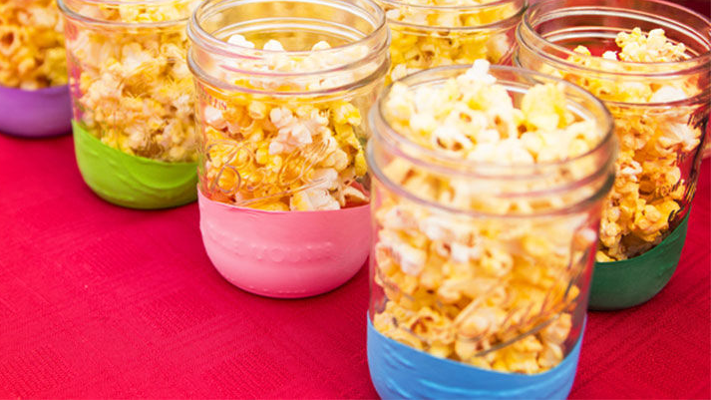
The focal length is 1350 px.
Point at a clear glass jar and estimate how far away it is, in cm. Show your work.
Location: (481, 248)
Edge pixels: (439, 395), (532, 72)
Apparent size = sqrt((532 - 439)^2 + (395 - 72)^2) = 336 px
Real size ≈ 12.7 cm
Distance = focal length * real size / apparent size = 1350 * 12.7 / 336 = 51.0 cm
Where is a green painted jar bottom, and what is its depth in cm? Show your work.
Location: (133, 176)
Edge pixels: (74, 152), (196, 197)
Apparent size = sqrt((196 - 74)^2 + (197 - 152)^2) = 130 px
Real size ≈ 6.6 cm
Distance = focal length * real size / apparent size = 1350 * 6.6 / 130 = 68.5 cm
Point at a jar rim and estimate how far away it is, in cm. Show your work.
Location: (480, 166)
Edge pixels: (374, 134), (615, 138)
Apparent size = sqrt((615 - 374)^2 + (138 - 134)^2) = 241 px
Real size ≈ 9.1 cm
Distance = focal length * real size / apparent size = 1350 * 9.1 / 241 = 51.0 cm
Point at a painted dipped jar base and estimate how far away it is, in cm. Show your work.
Location: (284, 246)
Edge pixels: (202, 240), (366, 252)
Apparent size = sqrt((366 - 202)^2 + (252 - 240)^2) = 164 px
Real size ≈ 7.4 cm
Distance = focal length * real size / apparent size = 1350 * 7.4 / 164 = 60.9 cm
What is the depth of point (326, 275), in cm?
61.5
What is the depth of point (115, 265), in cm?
64.9
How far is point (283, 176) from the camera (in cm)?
59.1
